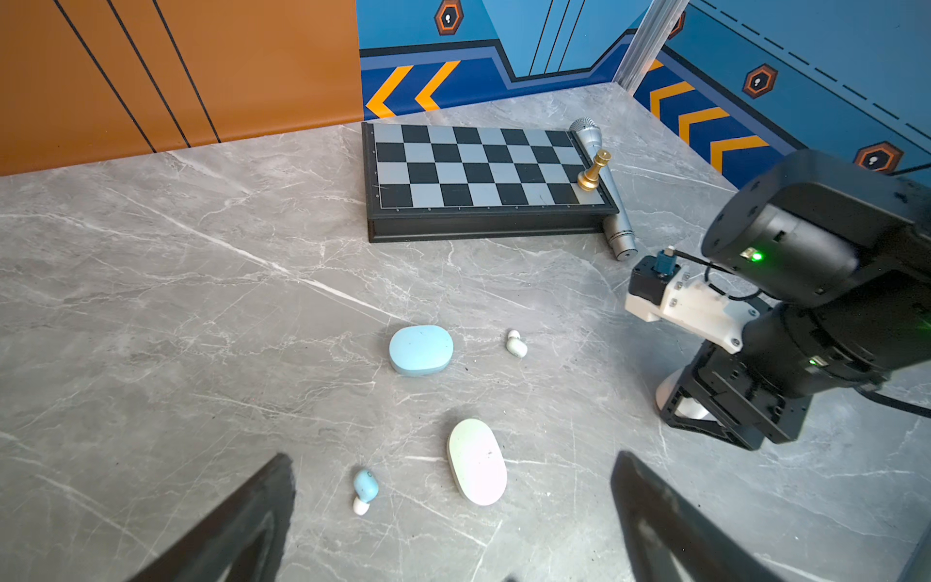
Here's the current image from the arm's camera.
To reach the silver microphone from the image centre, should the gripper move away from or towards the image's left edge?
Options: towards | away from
away from
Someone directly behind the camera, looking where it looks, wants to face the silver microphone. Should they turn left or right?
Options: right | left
right
